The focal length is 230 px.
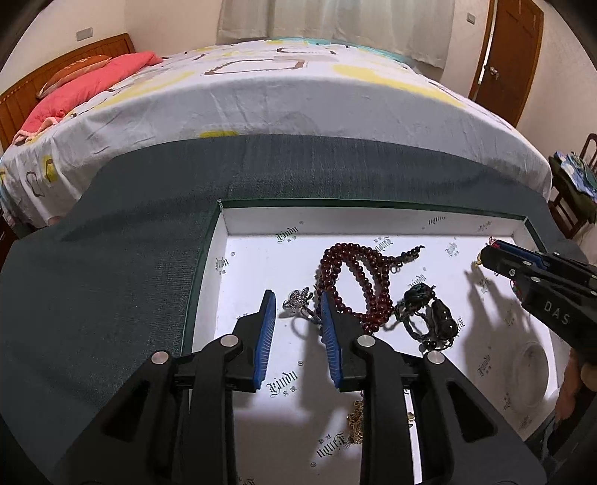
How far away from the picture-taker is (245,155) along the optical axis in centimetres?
27.5

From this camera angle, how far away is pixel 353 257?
6.34 inches

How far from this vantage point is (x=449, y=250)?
17.5 cm

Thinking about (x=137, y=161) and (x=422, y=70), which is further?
(x=422, y=70)

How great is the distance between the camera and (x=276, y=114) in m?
0.312

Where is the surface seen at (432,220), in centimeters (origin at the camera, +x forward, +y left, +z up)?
(17.1, -11.3, 1.8)

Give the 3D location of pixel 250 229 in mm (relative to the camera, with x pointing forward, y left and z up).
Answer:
(171, 36, 9)

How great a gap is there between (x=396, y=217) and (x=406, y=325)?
3.22 inches

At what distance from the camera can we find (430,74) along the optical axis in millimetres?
1235

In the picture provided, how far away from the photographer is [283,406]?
4.10 inches

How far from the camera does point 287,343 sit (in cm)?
12.8

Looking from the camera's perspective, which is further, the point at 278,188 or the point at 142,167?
the point at 142,167

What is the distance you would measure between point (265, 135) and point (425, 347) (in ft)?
1.046

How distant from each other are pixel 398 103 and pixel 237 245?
323 millimetres

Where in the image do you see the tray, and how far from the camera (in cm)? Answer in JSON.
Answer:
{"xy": [258, 261], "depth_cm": 16.2}

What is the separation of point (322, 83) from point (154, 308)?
34.9cm

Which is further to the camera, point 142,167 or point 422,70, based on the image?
point 422,70

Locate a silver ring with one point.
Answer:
[299, 304]

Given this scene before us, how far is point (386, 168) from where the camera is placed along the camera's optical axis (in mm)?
267
